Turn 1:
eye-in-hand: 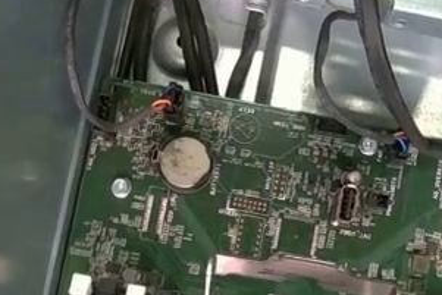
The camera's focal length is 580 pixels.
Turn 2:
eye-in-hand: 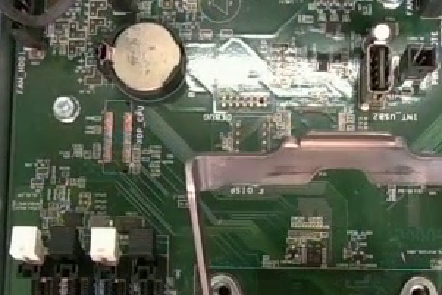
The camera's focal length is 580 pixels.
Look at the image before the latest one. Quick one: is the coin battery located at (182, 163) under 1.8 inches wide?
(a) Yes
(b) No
a
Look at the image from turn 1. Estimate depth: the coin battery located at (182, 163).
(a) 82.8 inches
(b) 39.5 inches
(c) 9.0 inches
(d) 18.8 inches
c
